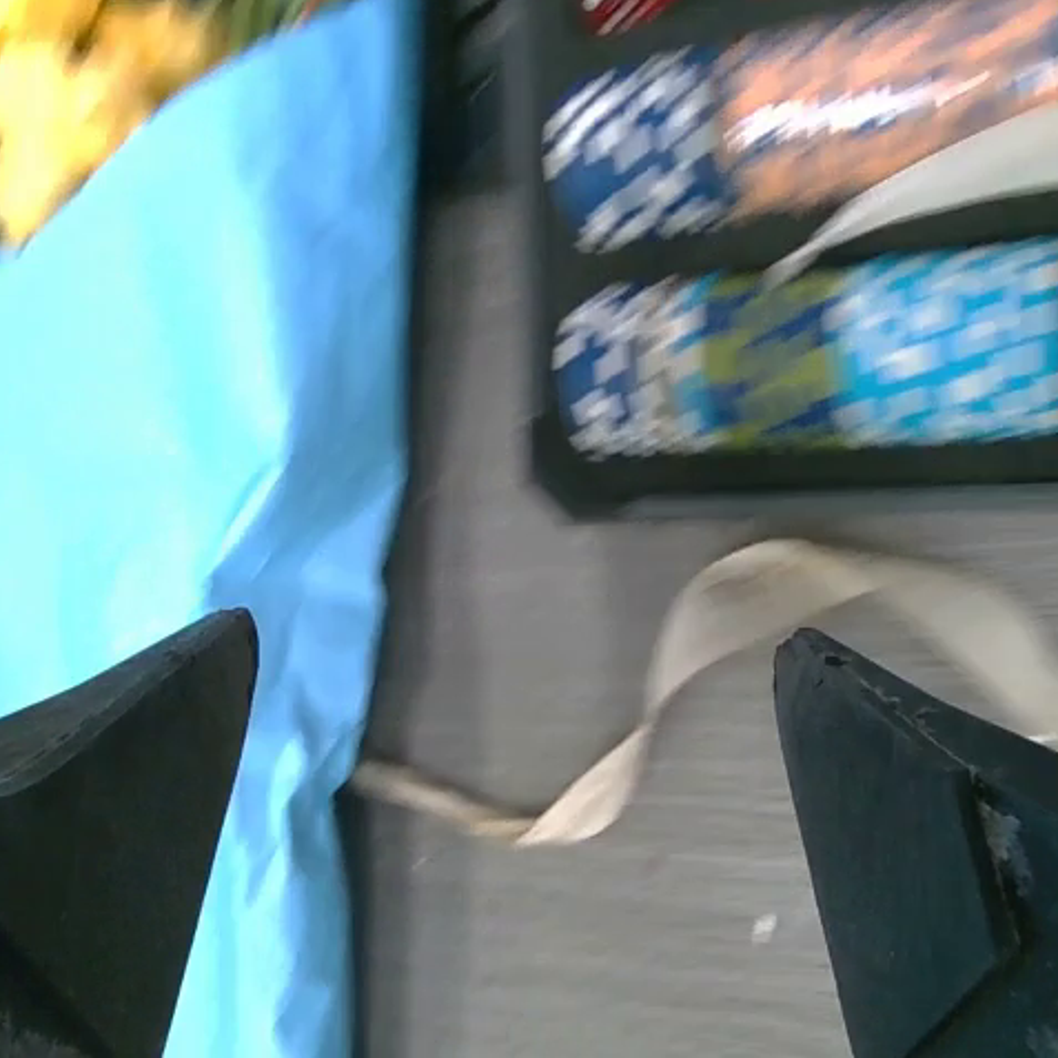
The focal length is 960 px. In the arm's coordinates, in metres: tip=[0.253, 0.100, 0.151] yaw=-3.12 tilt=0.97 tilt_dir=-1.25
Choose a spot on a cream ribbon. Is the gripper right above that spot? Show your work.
Cream ribbon: pixel (775, 582)
Spot straight below the gripper: (708, 597)
Offset right in the picture ≈ 0.019 m
Offset up in the picture ≈ 0.005 m
Picture right, in the arm's axes = (cos(yaw), sin(yaw)) = (cos(-3.12), sin(-3.12)) = (-1.000, -0.022)
Picture up, in the arm's axes = (-sin(yaw), cos(yaw)) = (0.022, -1.000)
Move = offset right · picture right + offset up · picture up = 0.019 · (-1.000, -0.022) + 0.005 · (0.022, -1.000) = (-0.019, -0.005) m
New position = tip + move = (0.253, 0.100) + (-0.019, -0.005) = (0.234, 0.095) m
Distance to move = √((-0.019)² + (-0.005)²) = 0.01965 m
Lined up (within 0.02 m)? 0.01965 < 0.02, so yes
